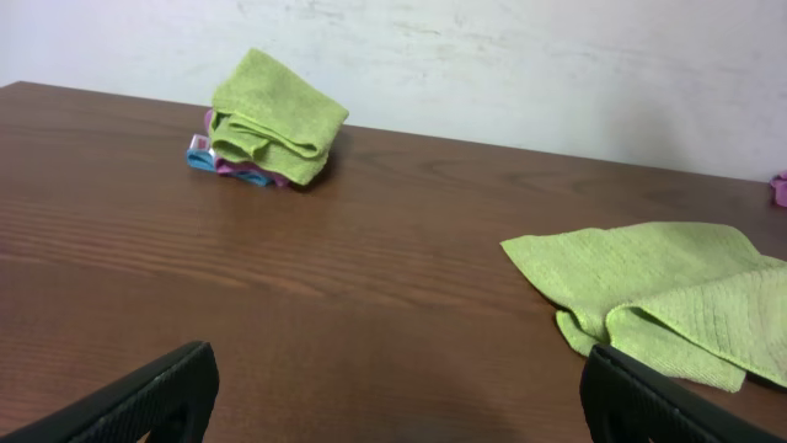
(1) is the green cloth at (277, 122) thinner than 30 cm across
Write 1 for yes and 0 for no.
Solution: 1
